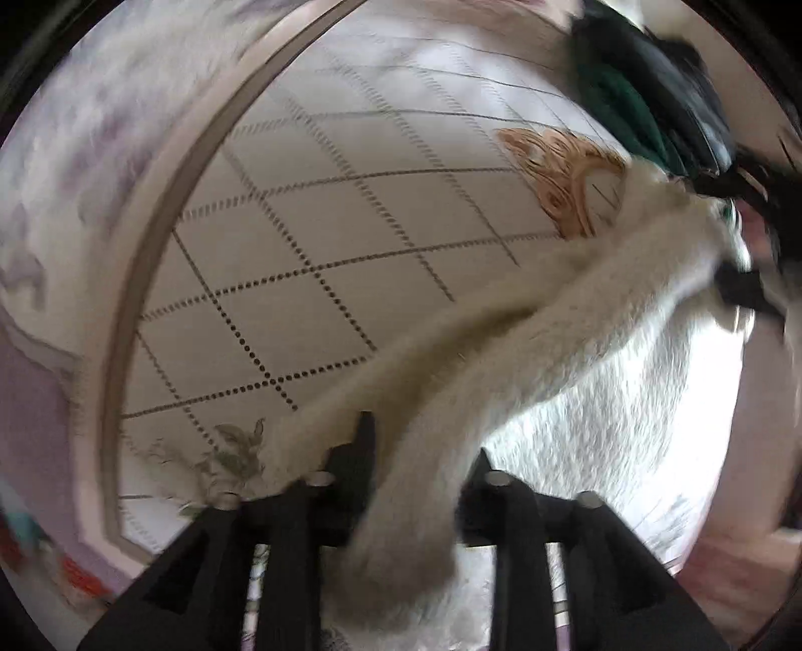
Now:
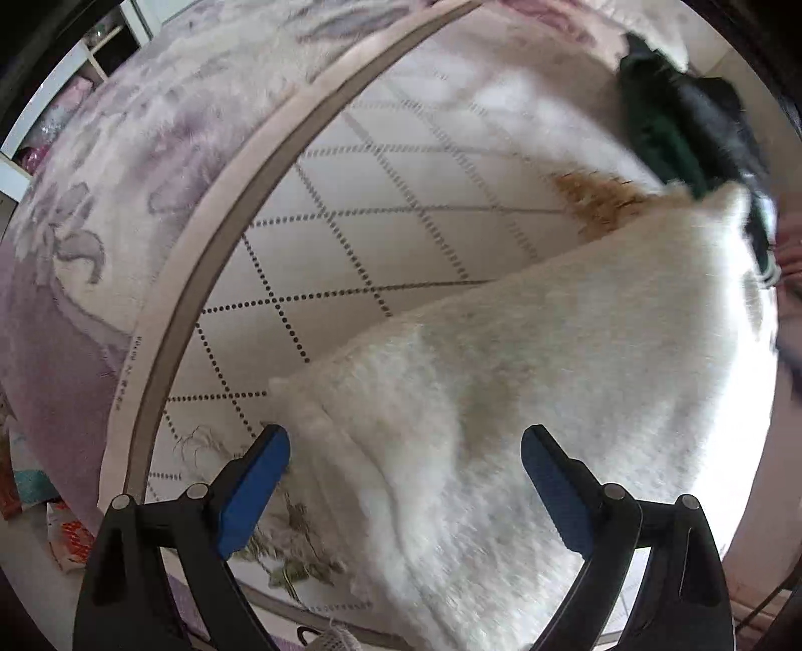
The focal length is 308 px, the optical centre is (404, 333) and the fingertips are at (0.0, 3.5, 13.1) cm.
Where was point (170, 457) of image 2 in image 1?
[137, 476]
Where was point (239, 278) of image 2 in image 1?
[173, 276]
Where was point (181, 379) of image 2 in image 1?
[131, 394]
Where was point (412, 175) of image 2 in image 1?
[347, 142]
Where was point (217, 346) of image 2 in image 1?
[160, 353]
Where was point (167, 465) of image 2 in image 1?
[136, 485]
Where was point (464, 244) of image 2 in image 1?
[408, 209]
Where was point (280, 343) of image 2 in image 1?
[222, 341]
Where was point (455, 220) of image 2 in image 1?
[397, 185]
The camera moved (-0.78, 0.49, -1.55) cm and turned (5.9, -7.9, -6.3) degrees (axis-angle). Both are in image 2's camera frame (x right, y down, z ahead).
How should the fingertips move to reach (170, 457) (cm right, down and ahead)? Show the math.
Same point in image 1: (137, 476)
Lens distortion: too large to triangulate
Depth ≈ 18.0 cm
Right of the camera ≈ -18.9 cm
Down from the camera ≈ 10.1 cm
From the fingertips = (right, down, depth) - fingertips = (-18.9, 10.1, 18.0) - (0.0, 3.5, 13.1) = (-18.9, 6.6, 4.9) cm
Between the fingers? no
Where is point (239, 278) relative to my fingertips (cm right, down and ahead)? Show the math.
Same point in image 1: (173, 276)
Lens distortion: too large to triangulate
Depth ≈ 22.1 cm
Right of the camera ≈ -13.4 cm
Down from the camera ≈ -4.4 cm
From the fingertips = (right, down, depth) - fingertips = (-13.4, -4.4, 22.1) - (0.0, 3.5, 13.1) = (-13.4, -7.9, 9.0) cm
Between the fingers? no
